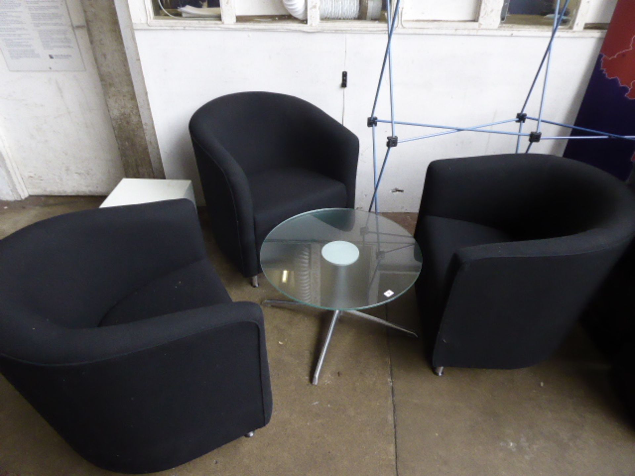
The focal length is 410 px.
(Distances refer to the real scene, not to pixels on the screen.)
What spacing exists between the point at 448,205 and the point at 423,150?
800 mm

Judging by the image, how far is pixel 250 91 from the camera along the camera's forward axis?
2393mm

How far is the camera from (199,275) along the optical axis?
1.61m

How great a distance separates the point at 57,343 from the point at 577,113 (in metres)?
2.85

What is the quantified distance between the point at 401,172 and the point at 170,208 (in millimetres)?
1640

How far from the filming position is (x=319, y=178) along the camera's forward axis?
7.61 ft

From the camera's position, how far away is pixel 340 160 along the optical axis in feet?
7.36

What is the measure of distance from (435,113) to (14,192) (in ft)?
9.43

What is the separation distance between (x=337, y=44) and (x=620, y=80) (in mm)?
1494

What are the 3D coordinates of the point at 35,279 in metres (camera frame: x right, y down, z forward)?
(-0.82, 0.12, 1.20)

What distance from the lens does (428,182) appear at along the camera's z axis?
195cm

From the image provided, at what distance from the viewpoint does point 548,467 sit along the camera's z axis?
4.73 ft

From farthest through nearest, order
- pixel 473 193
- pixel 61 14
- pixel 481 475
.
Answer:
pixel 61 14 > pixel 473 193 > pixel 481 475

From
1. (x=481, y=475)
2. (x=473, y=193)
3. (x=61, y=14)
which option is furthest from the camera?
(x=61, y=14)

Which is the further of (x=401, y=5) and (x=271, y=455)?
(x=401, y=5)

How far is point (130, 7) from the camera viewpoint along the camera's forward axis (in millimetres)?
2125

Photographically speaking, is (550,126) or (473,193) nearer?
(473,193)

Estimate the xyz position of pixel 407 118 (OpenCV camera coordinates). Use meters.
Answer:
(0.55, -0.73, 2.52)

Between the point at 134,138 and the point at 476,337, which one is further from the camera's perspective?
the point at 134,138

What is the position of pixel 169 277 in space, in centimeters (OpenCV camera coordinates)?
(-58, 16, 161)

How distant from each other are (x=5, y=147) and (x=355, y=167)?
7.60 feet

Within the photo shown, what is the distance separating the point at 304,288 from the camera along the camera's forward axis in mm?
1620

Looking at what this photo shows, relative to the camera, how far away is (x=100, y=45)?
232cm
